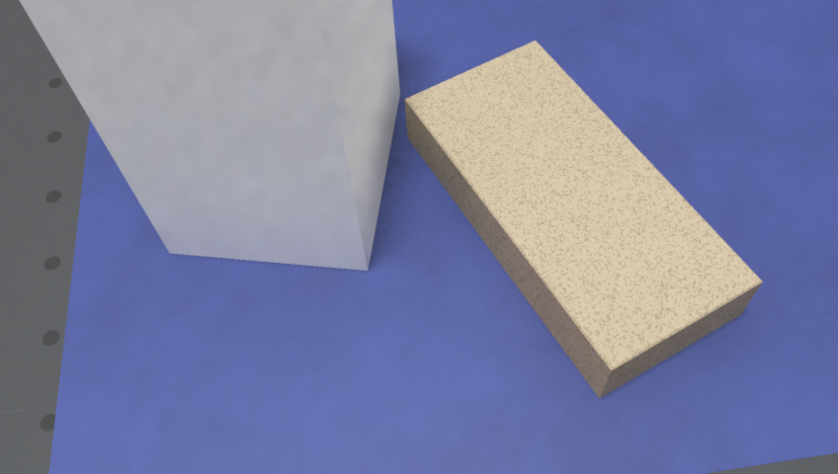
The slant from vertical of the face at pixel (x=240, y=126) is 0 deg.
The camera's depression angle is 57 deg.
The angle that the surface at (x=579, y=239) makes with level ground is 0 deg.
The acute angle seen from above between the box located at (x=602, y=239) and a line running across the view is 60 deg.
